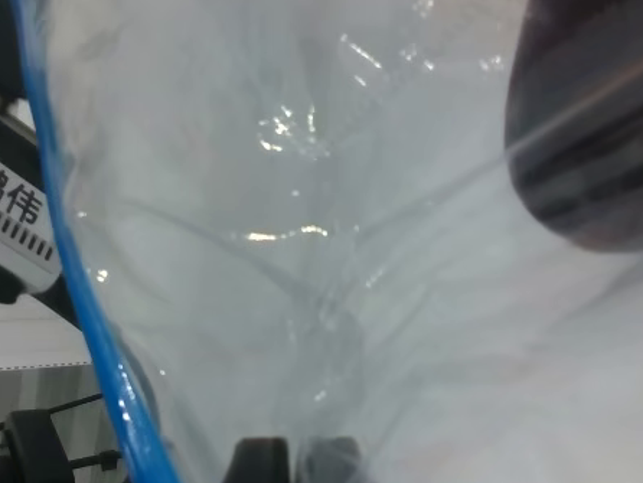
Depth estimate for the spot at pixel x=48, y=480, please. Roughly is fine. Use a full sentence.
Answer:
The camera sees the spot at pixel x=48, y=480 at a depth of 0.58 m.
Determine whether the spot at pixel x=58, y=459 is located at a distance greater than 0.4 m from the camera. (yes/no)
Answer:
yes
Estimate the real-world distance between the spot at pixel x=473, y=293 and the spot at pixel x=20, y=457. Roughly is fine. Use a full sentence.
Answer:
The estimated distance from the spot at pixel x=20, y=457 to the spot at pixel x=473, y=293 is 0.43 m.
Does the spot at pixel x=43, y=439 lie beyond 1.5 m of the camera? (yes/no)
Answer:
no
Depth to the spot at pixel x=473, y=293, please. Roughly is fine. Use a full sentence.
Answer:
The camera sees the spot at pixel x=473, y=293 at a depth of 0.27 m.
